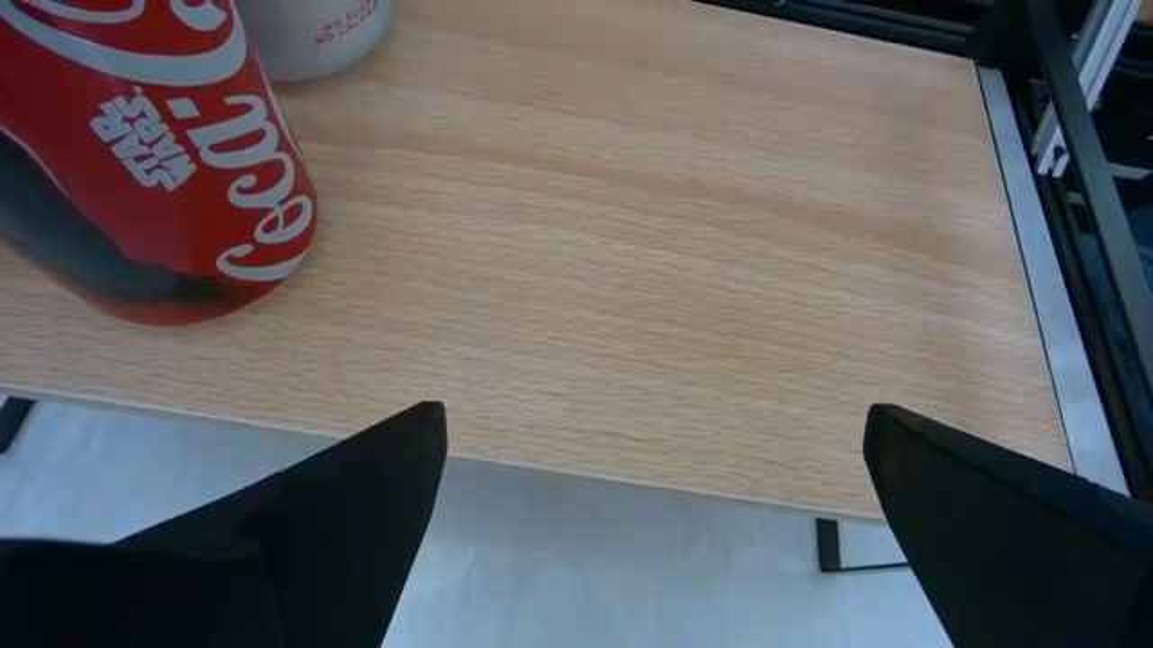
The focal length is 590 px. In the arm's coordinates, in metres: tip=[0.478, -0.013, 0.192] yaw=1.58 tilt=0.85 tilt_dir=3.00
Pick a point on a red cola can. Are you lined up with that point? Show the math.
Red cola can: at (152, 153)
Going straight down, the gripper lands at: (592, 489)
Offset right in the picture ≈ -0.089 m
Offset up in the picture ≈ 0.040 m
Picture right, in the arm's axes = (cos(yaw), sin(yaw)) = (cos(1.58), sin(1.58)) = (-0.009, 1.000)
Picture up, in the arm's axes = (-sin(yaw), cos(yaw)) = (-1.000, -0.009)
Move = offset right * picture right + offset up * picture up = -0.089 * (-0.009, 1.000) + 0.040 * (-1.000, -0.009) = (-0.039, -0.089) m
Goal = tip + move = (0.478, -0.013) + (-0.039, -0.089) = (0.439, -0.102) m
Distance to move = sqrt((-0.039)^2 + (-0.089)^2) = 0.097 m
Lined up (within 0.02 m)? 0.097 >= 0.02, so no
